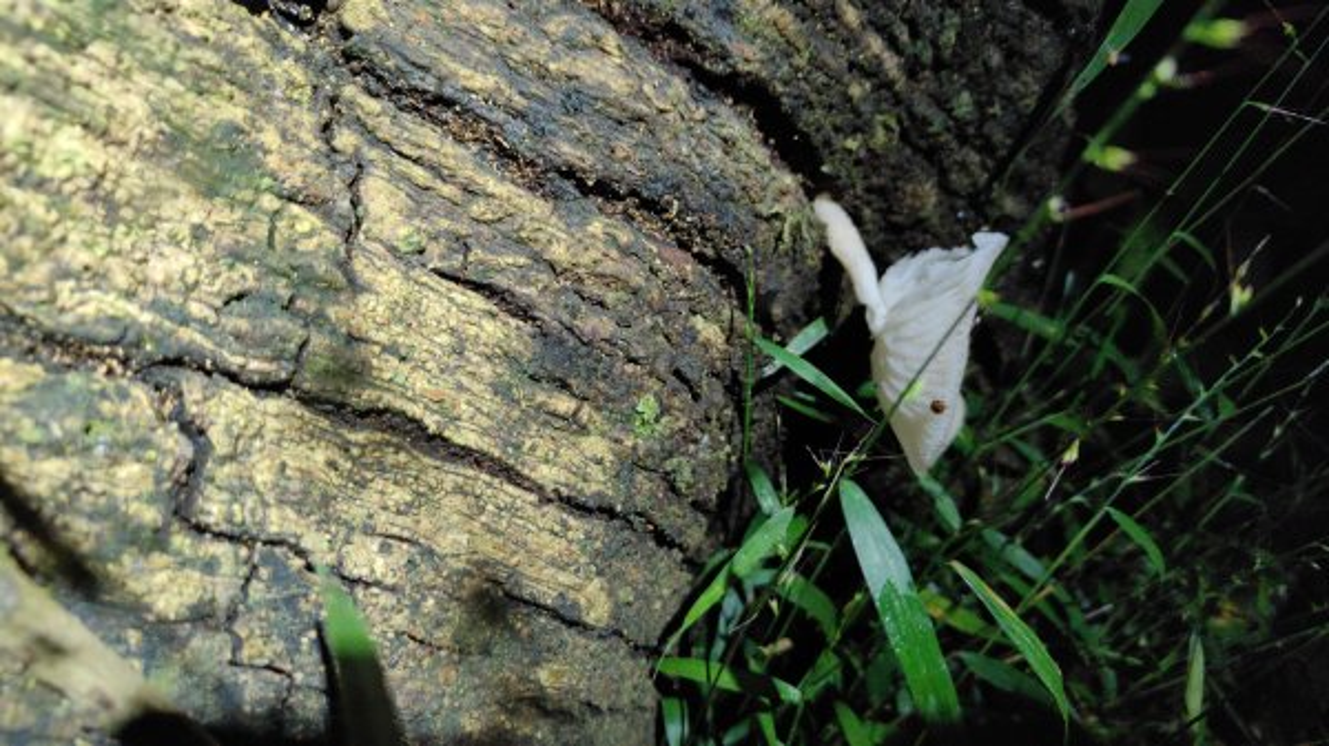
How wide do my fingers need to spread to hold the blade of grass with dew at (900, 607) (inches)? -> 0.4
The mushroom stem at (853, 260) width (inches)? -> 0.3
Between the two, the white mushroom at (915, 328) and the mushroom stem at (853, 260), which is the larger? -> white mushroom
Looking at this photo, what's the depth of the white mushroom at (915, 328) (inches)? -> 14.4
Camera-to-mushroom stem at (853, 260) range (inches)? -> 14.6
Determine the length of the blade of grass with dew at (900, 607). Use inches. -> 2.7
